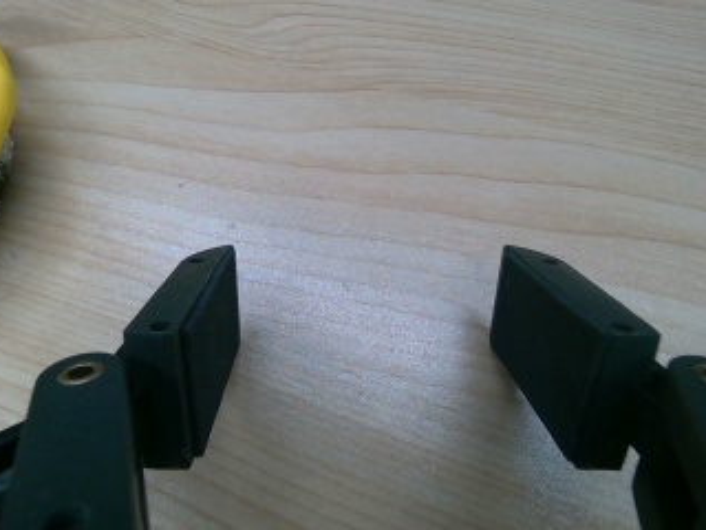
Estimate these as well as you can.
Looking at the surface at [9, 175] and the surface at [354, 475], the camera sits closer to the surface at [354, 475].
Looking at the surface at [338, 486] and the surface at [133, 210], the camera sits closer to the surface at [338, 486].
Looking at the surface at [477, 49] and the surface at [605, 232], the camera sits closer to the surface at [605, 232].
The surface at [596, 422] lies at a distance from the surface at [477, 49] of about 13.0 centimeters.
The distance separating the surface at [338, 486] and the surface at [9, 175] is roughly 12.0 centimeters.
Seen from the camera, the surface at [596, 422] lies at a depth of 7.1 centimeters.
